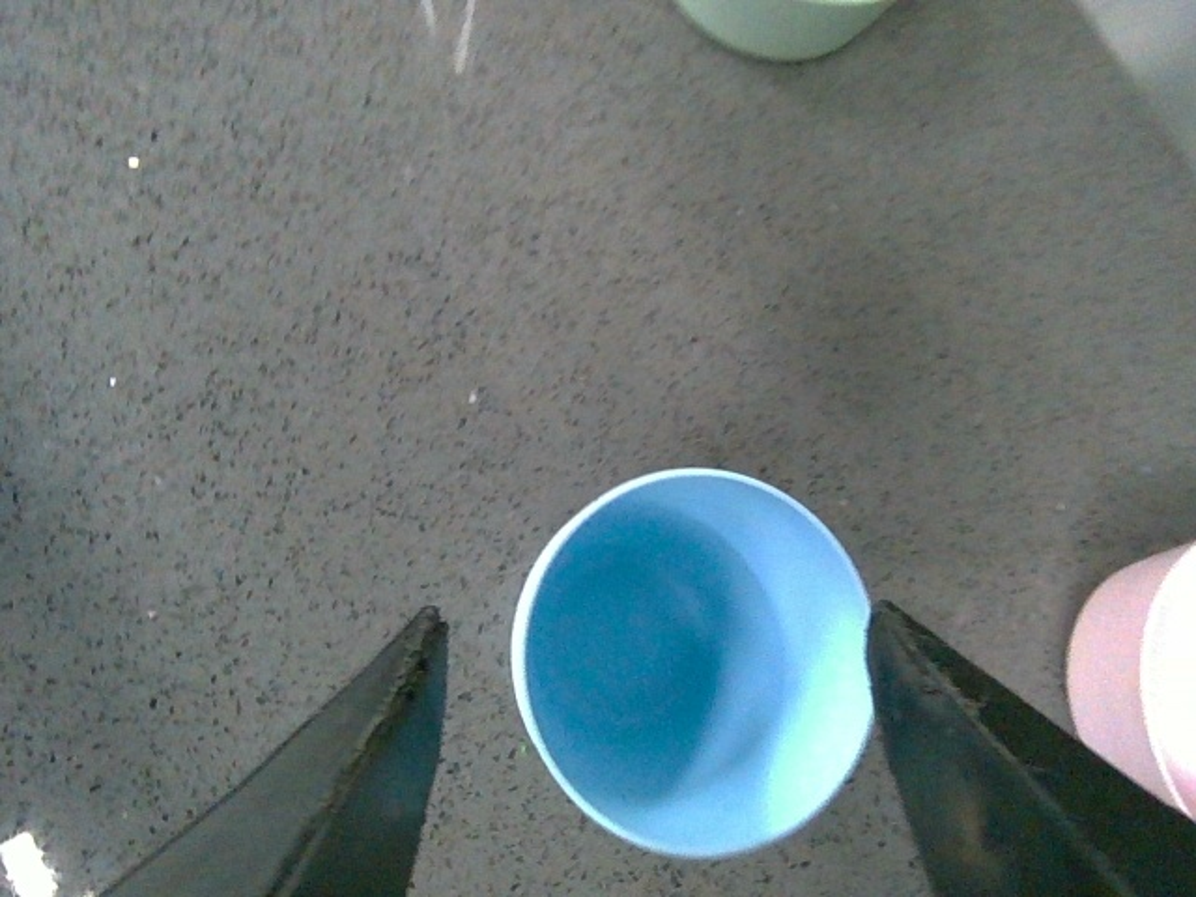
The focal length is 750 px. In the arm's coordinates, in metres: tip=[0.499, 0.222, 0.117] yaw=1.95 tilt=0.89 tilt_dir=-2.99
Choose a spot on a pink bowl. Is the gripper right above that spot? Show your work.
Pink bowl: at (1131, 654)
Where the gripper would land: (493, 671)
Error right in the image ≈ 0.198 m
Error up in the image ≈ 0.009 m
Image right, in the arm's axes = (cos(yaw), sin(yaw)) = (cos(1.95), sin(1.95)) = (-0.370, 0.929)
Image up, in the arm's axes = (-sin(yaw), cos(yaw)) = (-0.929, -0.370)
Move = error right × image right + error up × image up = 0.198 × (-0.370, 0.929) + 0.009 × (-0.929, -0.370) = (-0.082, 0.181) m
New position = tip + move = (0.499, 0.222) + (-0.082, 0.181) = (0.417, 0.403) m
Distance to move = √((-0.082)² + 0.181²) = 0.199 m
Lined up (within 0.02 m)? 0.199 ≥ 0.02, so no
